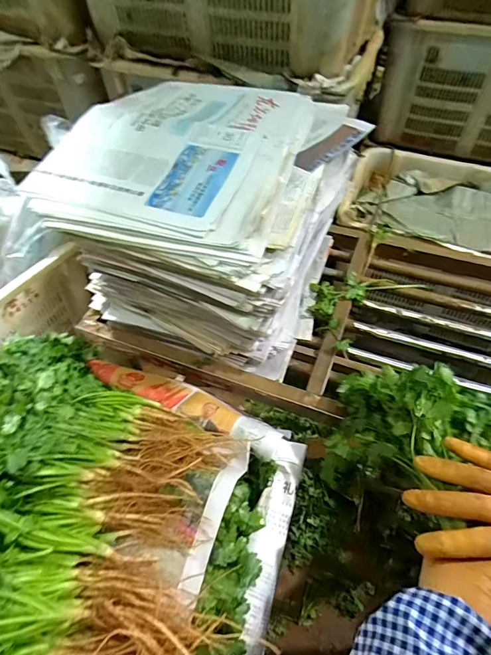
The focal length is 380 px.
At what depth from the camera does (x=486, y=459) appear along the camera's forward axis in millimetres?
371

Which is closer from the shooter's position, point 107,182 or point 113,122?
point 107,182

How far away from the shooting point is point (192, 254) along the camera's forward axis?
43.2 cm

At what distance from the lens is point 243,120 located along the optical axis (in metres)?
0.587

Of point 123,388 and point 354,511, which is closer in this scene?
point 123,388

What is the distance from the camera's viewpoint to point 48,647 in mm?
323

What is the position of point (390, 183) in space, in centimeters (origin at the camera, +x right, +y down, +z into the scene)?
(45.1, -44.7, 118.1)

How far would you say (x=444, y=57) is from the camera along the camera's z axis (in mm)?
1118

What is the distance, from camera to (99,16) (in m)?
0.866

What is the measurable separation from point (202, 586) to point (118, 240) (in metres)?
0.377

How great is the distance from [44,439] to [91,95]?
100.0 centimetres

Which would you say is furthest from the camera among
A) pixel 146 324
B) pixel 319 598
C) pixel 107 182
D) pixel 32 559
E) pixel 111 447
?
pixel 319 598

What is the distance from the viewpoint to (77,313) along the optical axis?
1.043m

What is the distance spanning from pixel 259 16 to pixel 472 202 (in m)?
0.846

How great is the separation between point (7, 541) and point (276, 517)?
0.909 feet

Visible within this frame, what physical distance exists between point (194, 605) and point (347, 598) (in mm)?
941

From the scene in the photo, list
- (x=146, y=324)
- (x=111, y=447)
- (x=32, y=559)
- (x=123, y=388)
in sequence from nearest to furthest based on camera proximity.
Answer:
(x=32, y=559) → (x=111, y=447) → (x=123, y=388) → (x=146, y=324)

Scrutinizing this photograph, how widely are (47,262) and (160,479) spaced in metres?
0.671

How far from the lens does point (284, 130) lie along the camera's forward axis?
1.761 feet

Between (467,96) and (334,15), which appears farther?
(467,96)

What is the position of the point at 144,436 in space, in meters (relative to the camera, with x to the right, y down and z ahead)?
(-0.118, 0.128, 0.447)

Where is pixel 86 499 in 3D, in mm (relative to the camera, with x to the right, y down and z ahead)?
(-172, 185, 410)

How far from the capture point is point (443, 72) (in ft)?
3.756
